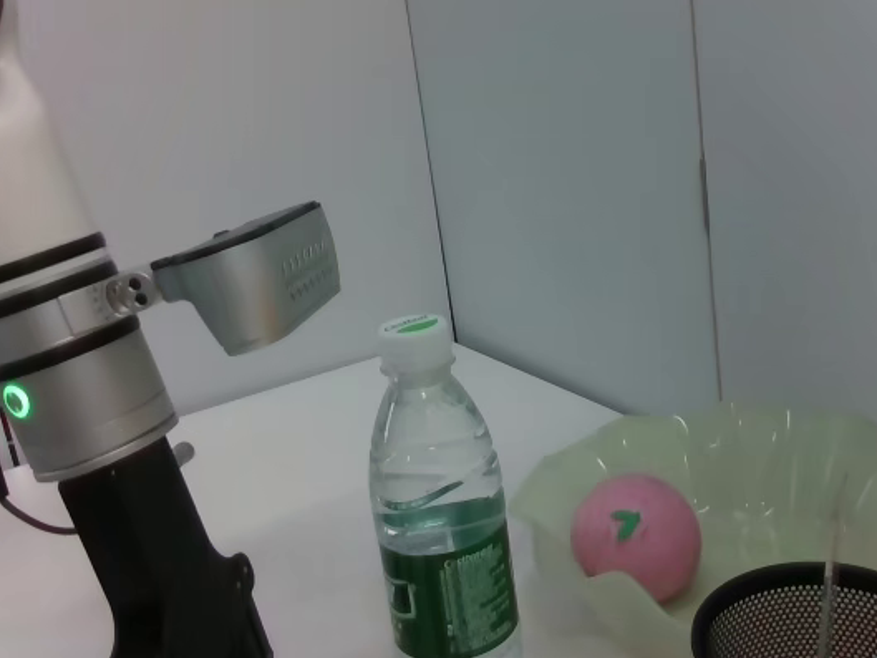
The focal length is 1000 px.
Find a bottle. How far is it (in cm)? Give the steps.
Location: (435, 521)
Endpoints: (372, 503), (500, 487)
Span in the image = √((500 - 372)² + (503 - 487)²) = 129 px
Physical span ≈ 5.6 cm
Distance from the camera = focal length × physical span / span in the image = 1000 × 5.6 / 129 = 43.4 cm
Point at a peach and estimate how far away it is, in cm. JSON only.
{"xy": [634, 531], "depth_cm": 49.9}
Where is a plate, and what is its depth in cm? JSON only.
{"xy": [814, 453], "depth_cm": 57.4}
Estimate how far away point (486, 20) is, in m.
0.80
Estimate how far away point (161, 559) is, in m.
0.37
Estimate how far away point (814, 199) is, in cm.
54.8
